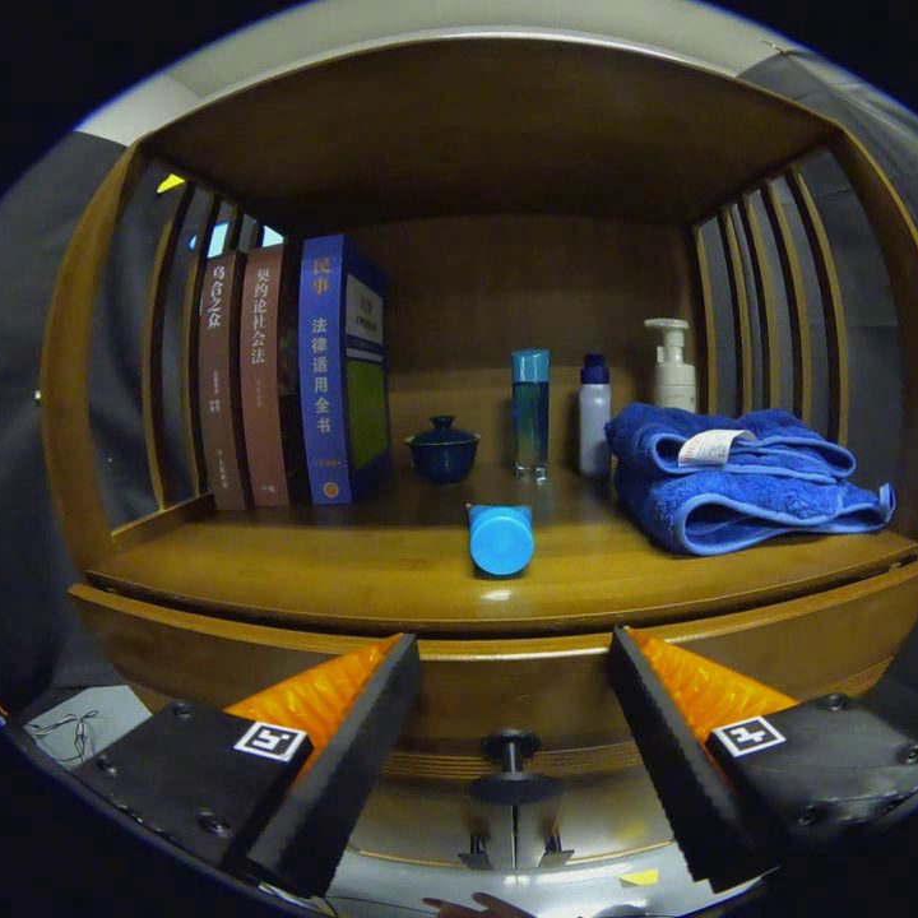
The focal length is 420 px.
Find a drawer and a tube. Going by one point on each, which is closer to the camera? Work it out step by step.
Drawer: at (514, 682), depth ≈ 14.0 cm
Tube: at (502, 539), depth ≈ 20.5 cm
Comparison: 14.0 < 20.5
Answer: drawer
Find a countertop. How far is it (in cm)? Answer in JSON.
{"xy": [324, 560], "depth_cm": 22.6}
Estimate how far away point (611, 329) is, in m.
0.48
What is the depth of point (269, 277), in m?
0.29
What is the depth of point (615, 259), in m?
0.46
